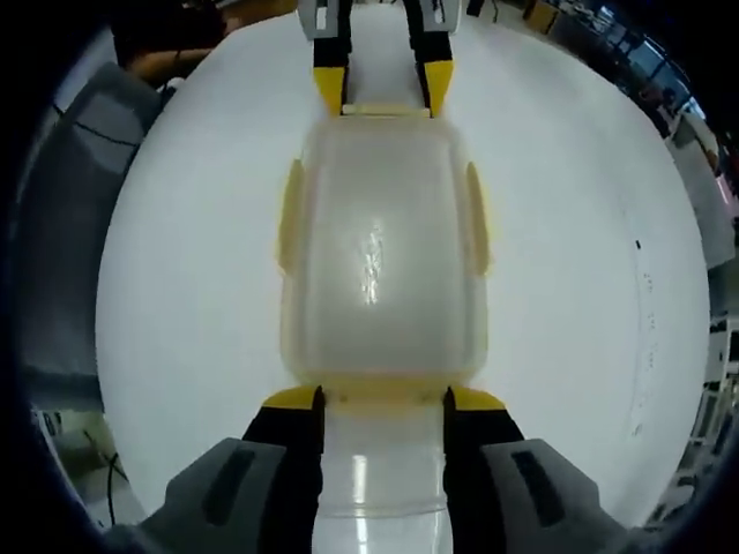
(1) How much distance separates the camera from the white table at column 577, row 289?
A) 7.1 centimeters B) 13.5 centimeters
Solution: B
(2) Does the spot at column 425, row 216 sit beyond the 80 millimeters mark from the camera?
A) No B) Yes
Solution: B
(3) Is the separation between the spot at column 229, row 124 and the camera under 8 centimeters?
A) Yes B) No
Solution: B
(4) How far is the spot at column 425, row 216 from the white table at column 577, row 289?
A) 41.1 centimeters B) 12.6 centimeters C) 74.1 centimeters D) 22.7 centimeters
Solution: B
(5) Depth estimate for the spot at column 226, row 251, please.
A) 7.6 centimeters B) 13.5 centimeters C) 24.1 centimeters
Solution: B
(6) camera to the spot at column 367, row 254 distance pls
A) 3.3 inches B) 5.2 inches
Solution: B
